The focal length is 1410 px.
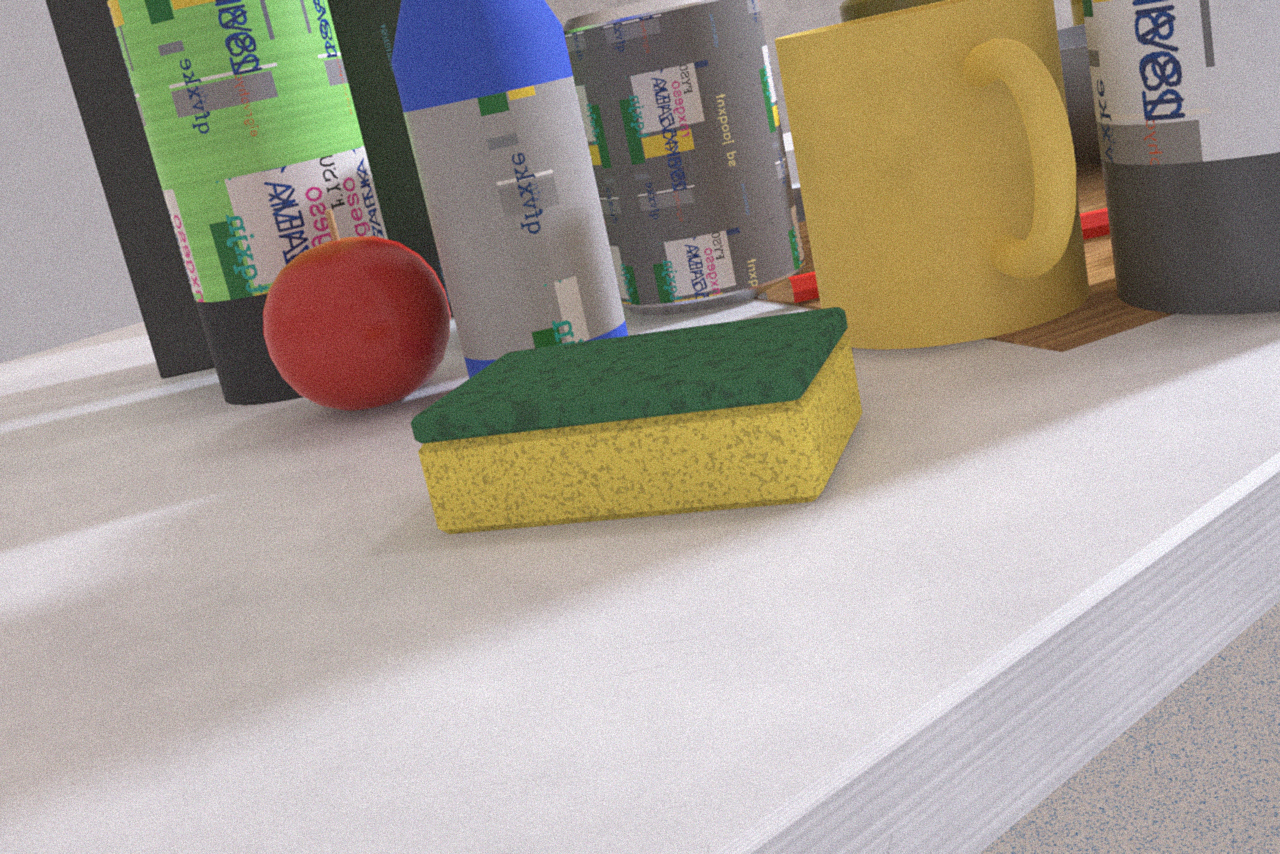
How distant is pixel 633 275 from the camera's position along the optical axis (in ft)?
1.700

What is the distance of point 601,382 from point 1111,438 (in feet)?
0.359

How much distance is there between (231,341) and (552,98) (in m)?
0.172

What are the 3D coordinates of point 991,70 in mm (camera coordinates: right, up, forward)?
(89, 91, 357)

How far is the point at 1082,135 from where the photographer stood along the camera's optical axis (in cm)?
61.2

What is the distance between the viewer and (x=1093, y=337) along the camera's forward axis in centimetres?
36.9

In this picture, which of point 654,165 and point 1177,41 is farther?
point 654,165

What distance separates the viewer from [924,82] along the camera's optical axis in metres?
0.373

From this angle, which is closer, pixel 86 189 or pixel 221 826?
pixel 221 826

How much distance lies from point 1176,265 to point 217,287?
0.327m

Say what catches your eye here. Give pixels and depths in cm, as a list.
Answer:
- sponge (644,425): 29.9 cm
- mug (937,171): 37.9 cm

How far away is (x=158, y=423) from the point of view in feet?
1.725

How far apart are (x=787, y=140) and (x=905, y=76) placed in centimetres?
75.1

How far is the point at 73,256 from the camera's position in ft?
11.900

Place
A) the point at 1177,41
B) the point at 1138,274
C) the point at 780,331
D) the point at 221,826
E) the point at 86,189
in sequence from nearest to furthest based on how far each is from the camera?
1. the point at 221,826
2. the point at 780,331
3. the point at 1177,41
4. the point at 1138,274
5. the point at 86,189

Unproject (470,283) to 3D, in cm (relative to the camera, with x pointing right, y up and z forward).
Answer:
(-5.2, 4.4, 42.8)

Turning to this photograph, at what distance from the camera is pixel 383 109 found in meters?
0.595

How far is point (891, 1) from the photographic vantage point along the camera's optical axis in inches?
20.80
